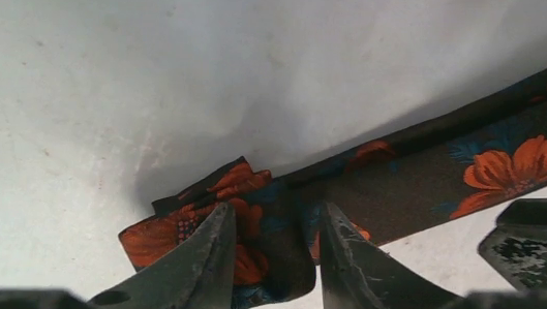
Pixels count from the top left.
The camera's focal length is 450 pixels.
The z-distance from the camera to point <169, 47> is 140 millimeters.
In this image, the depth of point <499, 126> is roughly 156 millimeters.
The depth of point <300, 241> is 160 millimeters.
